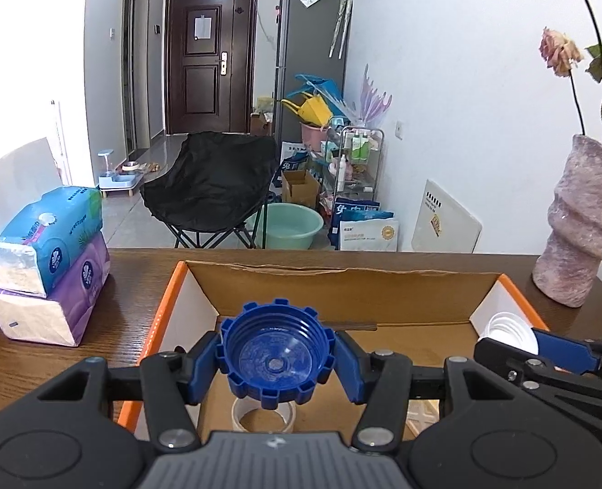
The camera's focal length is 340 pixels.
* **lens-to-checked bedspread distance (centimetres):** No checked bedspread in this image.
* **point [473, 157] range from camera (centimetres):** 105.6
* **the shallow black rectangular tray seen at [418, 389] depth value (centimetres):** Shallow black rectangular tray not visible.
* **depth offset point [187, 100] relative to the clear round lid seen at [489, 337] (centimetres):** Clear round lid not visible.
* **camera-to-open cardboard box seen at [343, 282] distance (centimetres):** 31.1
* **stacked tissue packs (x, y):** [47, 261]
